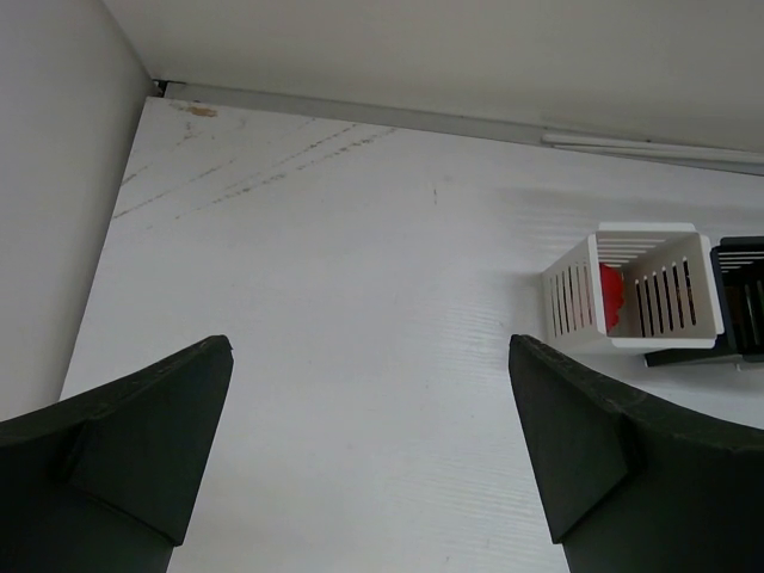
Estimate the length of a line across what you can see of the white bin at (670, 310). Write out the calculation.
True span ≈ 12.6 cm
Edge pixels: (544, 292), (716, 284)
Span in the image = √((716 - 544)² + (292 - 284)²) = 172 px
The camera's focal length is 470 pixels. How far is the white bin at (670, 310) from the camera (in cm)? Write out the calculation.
Distance from the camera = focal length × true span / span in the image = 470 × 12.6 / 172 = 34.4 cm
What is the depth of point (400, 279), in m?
0.418
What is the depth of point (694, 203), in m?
0.439
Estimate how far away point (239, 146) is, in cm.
44.6
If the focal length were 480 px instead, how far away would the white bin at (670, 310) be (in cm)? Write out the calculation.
Distance from the camera = focal length × true span / span in the image = 480 × 12.6 / 172 = 35.2 cm
